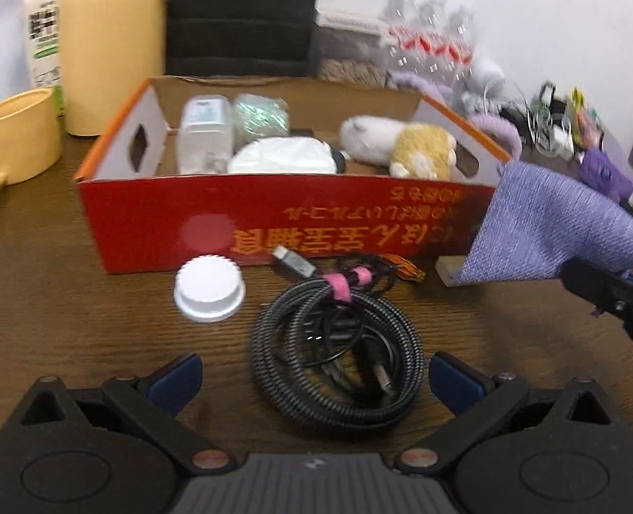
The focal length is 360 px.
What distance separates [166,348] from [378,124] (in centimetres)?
28.4

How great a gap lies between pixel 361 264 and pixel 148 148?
8.38 inches

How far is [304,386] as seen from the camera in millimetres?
151

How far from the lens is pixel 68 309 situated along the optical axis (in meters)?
0.179

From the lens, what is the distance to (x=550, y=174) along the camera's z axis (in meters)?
0.162

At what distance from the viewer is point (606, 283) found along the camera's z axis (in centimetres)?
13.8

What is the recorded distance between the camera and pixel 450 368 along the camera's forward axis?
116 mm

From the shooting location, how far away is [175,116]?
1.154 feet

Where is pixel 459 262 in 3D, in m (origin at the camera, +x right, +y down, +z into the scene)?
(0.106, 0.004, 0.250)

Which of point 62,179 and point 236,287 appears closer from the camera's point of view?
point 236,287

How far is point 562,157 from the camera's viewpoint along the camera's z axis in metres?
0.616

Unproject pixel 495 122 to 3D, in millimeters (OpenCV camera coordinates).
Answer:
(252, -193, 433)

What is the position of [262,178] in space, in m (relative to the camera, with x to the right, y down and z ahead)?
(-0.028, -0.041, 0.181)

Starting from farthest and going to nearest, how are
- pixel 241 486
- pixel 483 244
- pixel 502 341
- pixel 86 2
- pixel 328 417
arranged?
pixel 86 2, pixel 502 341, pixel 483 244, pixel 328 417, pixel 241 486

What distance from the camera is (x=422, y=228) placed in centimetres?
23.7

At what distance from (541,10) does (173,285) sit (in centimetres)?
85.6

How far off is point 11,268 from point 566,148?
0.903 m

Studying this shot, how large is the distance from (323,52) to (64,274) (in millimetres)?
451

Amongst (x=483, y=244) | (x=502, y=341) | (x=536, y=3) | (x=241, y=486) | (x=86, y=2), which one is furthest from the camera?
(x=536, y=3)

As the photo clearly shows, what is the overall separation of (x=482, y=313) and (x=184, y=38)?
514 mm

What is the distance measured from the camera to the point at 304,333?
172 millimetres

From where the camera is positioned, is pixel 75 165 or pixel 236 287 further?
pixel 75 165
